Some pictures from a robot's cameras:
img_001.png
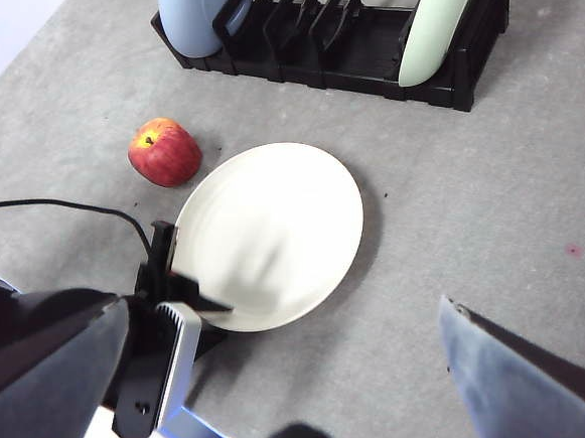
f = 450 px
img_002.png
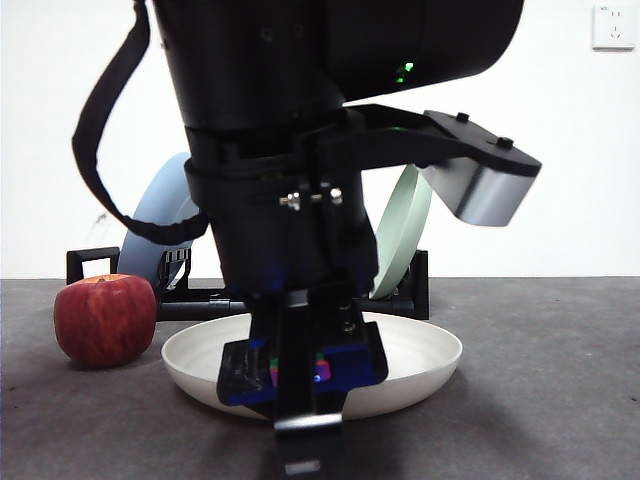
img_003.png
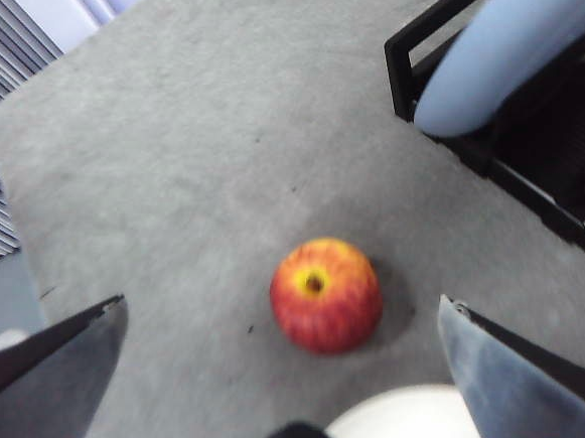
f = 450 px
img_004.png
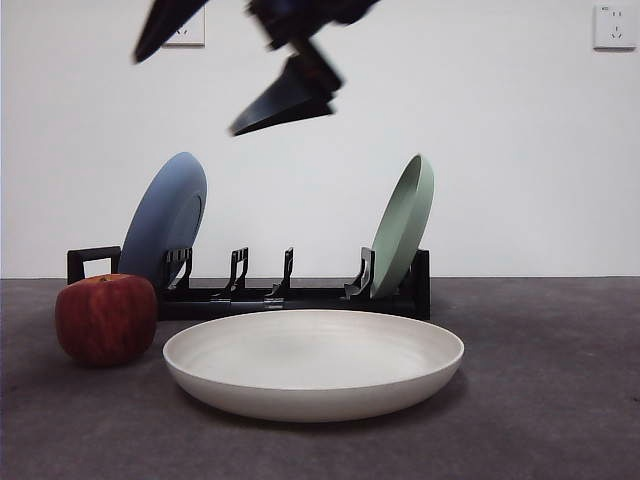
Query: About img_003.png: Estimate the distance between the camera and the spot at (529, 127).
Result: ~325 mm
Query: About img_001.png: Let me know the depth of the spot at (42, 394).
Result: ~90 mm
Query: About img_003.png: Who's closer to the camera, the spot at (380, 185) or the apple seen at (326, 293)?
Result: the apple seen at (326, 293)
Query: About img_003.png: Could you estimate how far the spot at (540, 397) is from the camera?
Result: ~91 mm
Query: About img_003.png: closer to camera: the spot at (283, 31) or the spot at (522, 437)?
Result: the spot at (522, 437)
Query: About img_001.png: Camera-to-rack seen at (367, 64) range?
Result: ~508 mm
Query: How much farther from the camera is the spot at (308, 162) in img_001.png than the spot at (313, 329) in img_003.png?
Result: 203 mm
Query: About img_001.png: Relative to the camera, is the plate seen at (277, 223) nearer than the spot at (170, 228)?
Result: no
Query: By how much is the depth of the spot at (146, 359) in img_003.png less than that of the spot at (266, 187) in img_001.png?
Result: 132 mm
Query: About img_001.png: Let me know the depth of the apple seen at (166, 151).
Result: ~488 mm
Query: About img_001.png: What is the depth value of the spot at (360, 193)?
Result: ~444 mm
